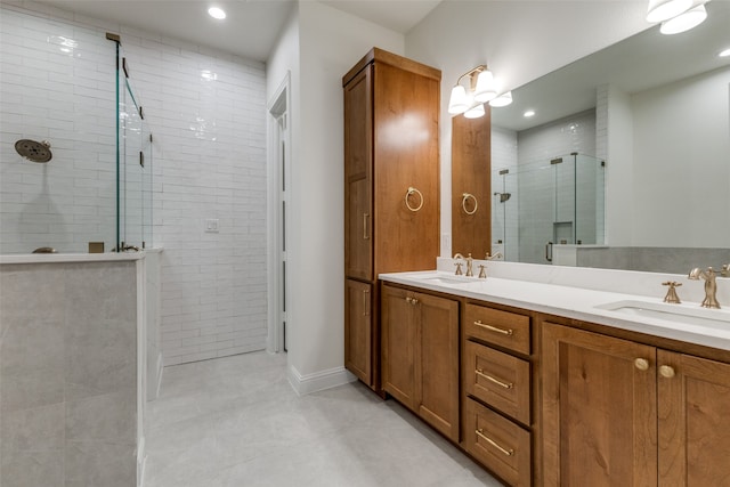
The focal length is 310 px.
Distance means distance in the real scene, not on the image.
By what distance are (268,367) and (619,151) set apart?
9.54 feet

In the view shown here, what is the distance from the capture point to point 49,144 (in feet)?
5.94

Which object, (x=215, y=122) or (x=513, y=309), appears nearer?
(x=513, y=309)

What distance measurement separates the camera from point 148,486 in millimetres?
1420

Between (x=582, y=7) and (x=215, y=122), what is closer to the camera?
(x=582, y=7)

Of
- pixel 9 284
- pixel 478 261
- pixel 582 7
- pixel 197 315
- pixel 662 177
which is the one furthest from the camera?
pixel 197 315

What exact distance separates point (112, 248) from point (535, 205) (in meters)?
2.24

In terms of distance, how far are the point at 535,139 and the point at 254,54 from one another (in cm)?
276

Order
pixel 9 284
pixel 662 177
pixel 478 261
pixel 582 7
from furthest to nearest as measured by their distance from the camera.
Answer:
pixel 478 261
pixel 582 7
pixel 662 177
pixel 9 284

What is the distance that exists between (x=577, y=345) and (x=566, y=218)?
91 centimetres

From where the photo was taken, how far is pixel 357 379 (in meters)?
2.49

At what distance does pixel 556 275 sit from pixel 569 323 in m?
0.72

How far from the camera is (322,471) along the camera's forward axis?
1505mm

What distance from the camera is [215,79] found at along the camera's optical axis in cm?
300

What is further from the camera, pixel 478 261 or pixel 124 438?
pixel 478 261

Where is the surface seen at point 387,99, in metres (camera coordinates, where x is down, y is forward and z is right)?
(-1.00, 2.15, 0.16)

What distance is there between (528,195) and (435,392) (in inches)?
51.5

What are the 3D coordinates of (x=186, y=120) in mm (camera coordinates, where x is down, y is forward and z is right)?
(-1152, 2881, -1669)

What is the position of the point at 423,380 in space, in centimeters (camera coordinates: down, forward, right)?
(77, 174, 33)

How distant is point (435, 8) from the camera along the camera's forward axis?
244cm

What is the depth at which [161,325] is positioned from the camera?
9.15 feet

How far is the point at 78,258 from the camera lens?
3.97 ft

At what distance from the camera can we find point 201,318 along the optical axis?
2.94 meters
